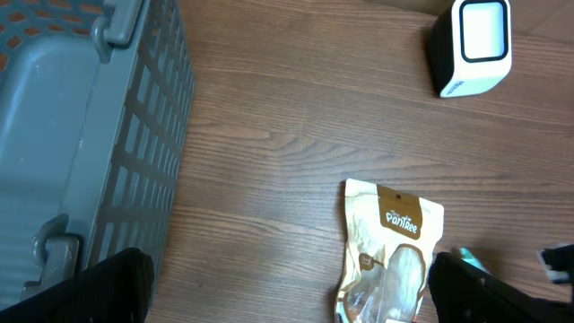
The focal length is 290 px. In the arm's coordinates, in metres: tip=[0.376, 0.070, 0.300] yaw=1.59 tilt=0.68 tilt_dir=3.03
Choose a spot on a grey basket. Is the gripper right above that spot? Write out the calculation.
Grey basket: at (112, 48)
Where the gripper would land: (263, 236)
Error right in the image ≈ -0.095 m
Error up in the image ≈ 0.111 m
Image right, in the arm's axes = (cos(yaw), sin(yaw)) = (cos(1.59), sin(1.59)) = (-0.019, 1.000)
Image up, in the arm's axes = (-sin(yaw), cos(yaw)) = (-1.000, -0.019)
Move = error right · image right + error up · image up = -0.095 · (-0.019, 1.000) + 0.111 · (-1.000, -0.019) = (-0.109, -0.097) m
Target = tip + move = (0.376, 0.070) + (-0.109, -0.097) = (0.267, -0.027) m
Length of the move = √((-0.109)² + (-0.097)²) = 0.146 m
Lined up (within 0.02 m)? 0.146 ≥ 0.02, so no
